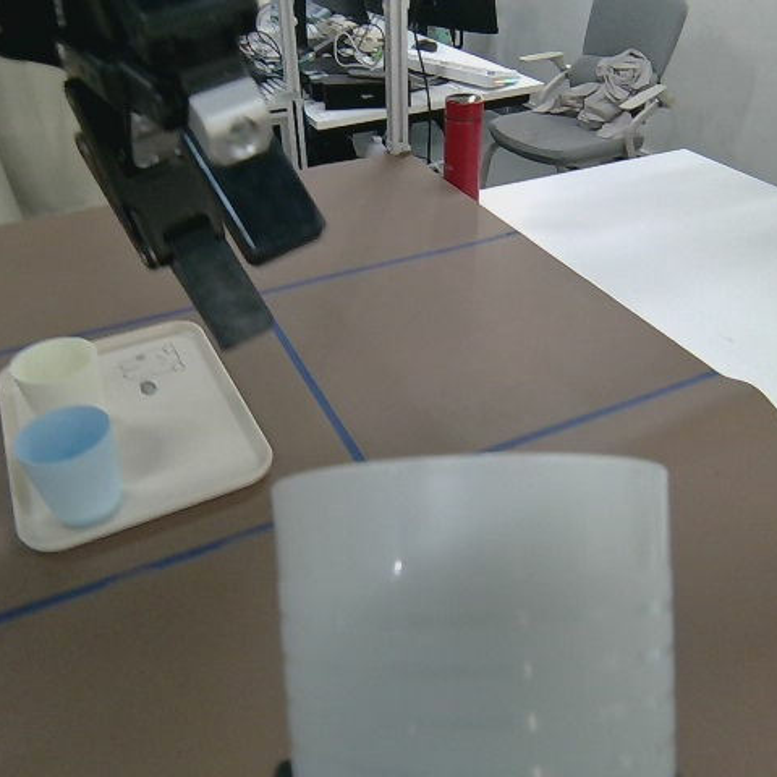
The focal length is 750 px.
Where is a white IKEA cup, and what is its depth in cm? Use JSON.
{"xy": [478, 627], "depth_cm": 10.3}
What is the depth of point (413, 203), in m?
1.197
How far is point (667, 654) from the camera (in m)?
0.126
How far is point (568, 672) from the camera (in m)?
0.107
